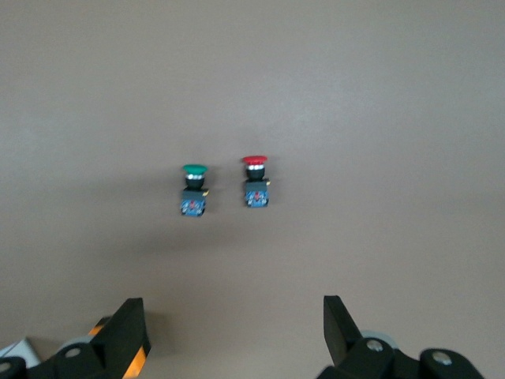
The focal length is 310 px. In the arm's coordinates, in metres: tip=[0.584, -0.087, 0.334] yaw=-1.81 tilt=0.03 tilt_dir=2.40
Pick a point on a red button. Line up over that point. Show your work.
Red button: pixel (255, 182)
Where the gripper would land: (248, 200)
Error right in the image ≈ 0.012 m
Error up in the image ≈ 0.028 m
Image right, in the arm's axes = (cos(yaw), sin(yaw)) = (cos(-1.81), sin(-1.81)) = (-0.237, -0.972)
Image up, in the arm's axes = (-sin(yaw), cos(yaw)) = (0.972, -0.237)
Move = error right × image right + error up × image up = 0.012 × (-0.237, -0.972) + 0.028 × (0.972, -0.237) = (0.024, -0.018) m
New position = tip + move = (0.584, -0.087) + (0.024, -0.018) = (0.608, -0.105) m
Distance to move = √(0.024² + (-0.018)²) = 0.030 m
Lined up before the move (within 0.02 m)? 0.030 ≥ 0.02, so no
